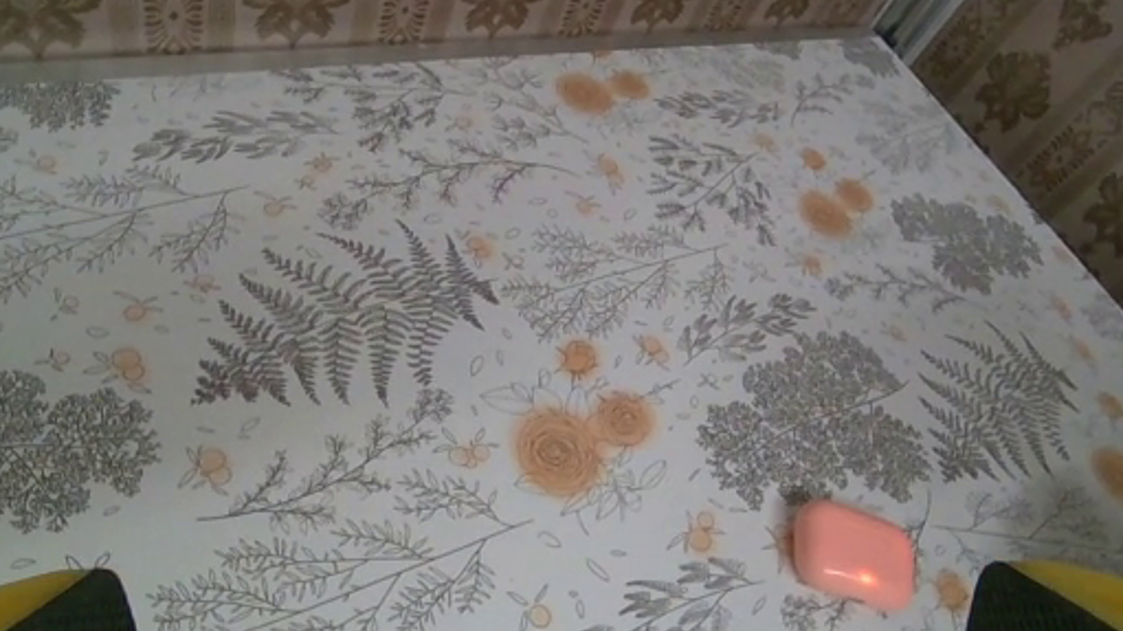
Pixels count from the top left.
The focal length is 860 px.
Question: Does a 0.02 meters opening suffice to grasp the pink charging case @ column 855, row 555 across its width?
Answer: No

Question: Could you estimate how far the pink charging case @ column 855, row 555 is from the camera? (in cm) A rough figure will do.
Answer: I'd estimate 40 centimeters.

